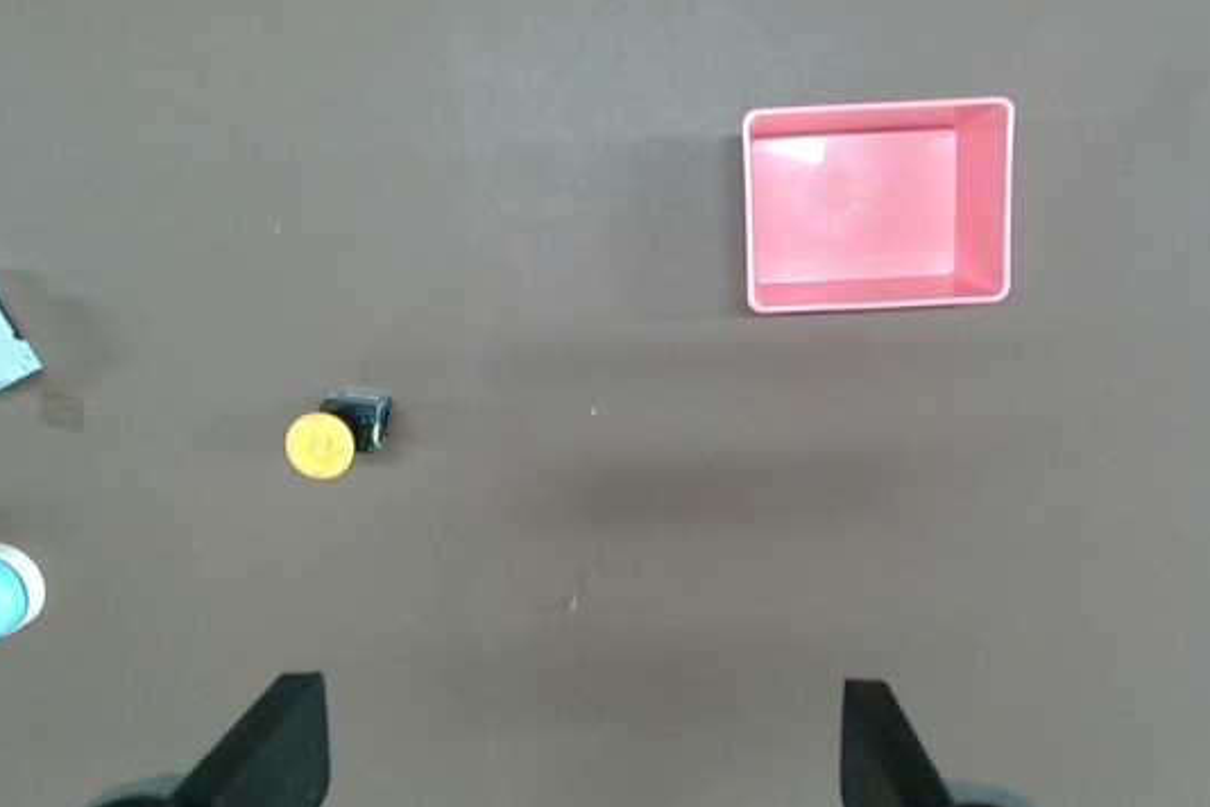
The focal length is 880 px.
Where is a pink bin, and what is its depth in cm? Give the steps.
Position in the image: (875, 198)
Opposite edges: (747, 211), (1009, 199)
Size in the image = √((1009 - 747)² + (211 - 199)²) = 262 px
Physical size ≈ 15.2 cm
Depth = focal length × physical size / size in the image = 880 × 15.2 / 262 = 51.1 cm
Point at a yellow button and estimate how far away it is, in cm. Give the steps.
Position in the image: (320, 440)
Opposite edges: (286, 446), (354, 446)
Size in the image = 354 - 286 = 68 px
Physical size ≈ 4.0 cm
Depth = focal length × physical size / size in the image = 880 × 4.0 / 68 = 51.8 cm
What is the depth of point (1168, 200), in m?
0.54
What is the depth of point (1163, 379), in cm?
56.0
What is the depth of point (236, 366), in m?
0.57
